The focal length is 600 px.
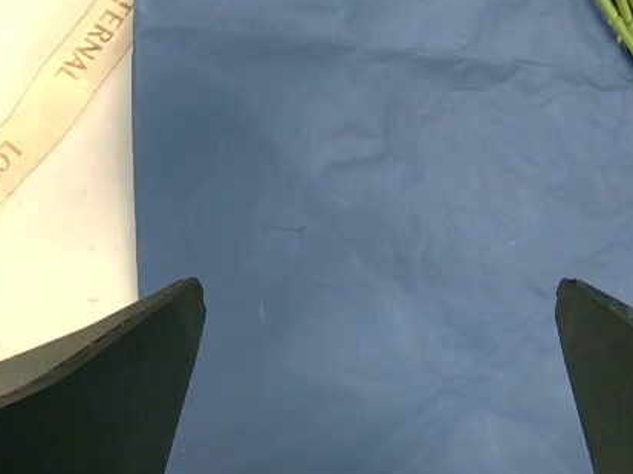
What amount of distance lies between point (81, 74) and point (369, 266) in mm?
172

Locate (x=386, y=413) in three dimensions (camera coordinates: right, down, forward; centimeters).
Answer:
(3.9, 10.0, 33.8)

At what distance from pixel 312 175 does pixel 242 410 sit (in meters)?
0.140

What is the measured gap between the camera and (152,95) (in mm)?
299

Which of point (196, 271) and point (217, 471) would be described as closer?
point (196, 271)

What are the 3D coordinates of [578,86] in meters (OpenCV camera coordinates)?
(0.129, -0.075, 0.280)

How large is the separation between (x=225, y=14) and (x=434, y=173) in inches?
4.99

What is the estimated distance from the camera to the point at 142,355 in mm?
116

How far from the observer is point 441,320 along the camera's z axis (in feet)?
1.049

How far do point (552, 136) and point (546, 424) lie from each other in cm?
16.7

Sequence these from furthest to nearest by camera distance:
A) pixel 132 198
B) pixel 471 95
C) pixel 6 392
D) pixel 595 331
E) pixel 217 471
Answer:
pixel 217 471 → pixel 132 198 → pixel 471 95 → pixel 595 331 → pixel 6 392

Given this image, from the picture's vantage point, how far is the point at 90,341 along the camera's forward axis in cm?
10.5

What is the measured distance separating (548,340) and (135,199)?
0.233 meters

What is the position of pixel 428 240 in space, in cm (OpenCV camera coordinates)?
(5.8, 0.2, 30.8)

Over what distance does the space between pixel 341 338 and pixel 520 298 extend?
3.91 inches

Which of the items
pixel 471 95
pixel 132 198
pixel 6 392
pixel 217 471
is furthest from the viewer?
pixel 217 471

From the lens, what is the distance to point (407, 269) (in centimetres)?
31.3

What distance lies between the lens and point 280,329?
327 mm

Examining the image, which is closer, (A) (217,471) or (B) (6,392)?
(B) (6,392)

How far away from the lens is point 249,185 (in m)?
0.307

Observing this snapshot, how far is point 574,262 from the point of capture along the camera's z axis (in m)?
0.306

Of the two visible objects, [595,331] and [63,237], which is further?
[63,237]

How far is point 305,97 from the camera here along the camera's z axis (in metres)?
0.292
